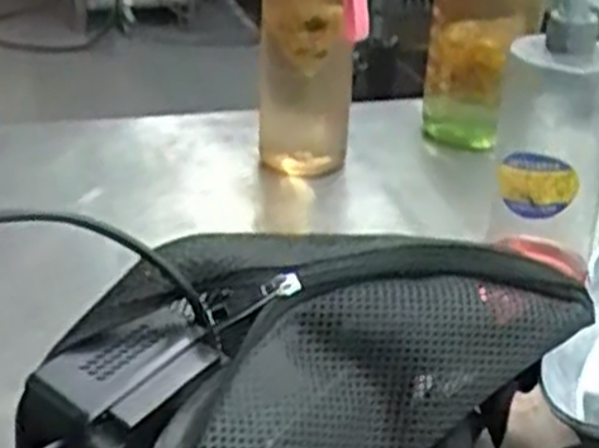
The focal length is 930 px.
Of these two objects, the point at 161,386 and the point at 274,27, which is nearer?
the point at 161,386

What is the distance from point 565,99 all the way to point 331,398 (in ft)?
0.706

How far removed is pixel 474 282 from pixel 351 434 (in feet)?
0.316

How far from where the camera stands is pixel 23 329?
565mm

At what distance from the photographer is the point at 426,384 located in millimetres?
426

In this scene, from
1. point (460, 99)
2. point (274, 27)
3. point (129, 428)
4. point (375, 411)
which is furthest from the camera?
point (460, 99)

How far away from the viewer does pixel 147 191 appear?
0.704 m

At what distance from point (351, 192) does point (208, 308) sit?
30.2cm

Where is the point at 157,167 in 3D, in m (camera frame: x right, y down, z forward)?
(-0.112, -0.045, 0.735)

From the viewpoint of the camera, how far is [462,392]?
0.428 metres

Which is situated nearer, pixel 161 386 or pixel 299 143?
pixel 161 386

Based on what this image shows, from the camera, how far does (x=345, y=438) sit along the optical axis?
40.6 cm

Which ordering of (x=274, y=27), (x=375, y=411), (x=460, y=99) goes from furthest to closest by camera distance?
(x=460, y=99) > (x=274, y=27) > (x=375, y=411)

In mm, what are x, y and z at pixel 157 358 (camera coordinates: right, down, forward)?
(-60, 57, 396)

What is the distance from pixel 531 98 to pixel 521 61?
0.022 meters

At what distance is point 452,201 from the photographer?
28.04 inches

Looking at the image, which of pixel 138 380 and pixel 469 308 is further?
pixel 469 308

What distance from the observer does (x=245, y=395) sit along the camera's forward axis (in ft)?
1.266

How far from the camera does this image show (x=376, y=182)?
70.3 centimetres

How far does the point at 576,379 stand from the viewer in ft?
1.551

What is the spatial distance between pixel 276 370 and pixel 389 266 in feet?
0.245

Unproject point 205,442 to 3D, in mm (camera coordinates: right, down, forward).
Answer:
(-35, 82, 354)
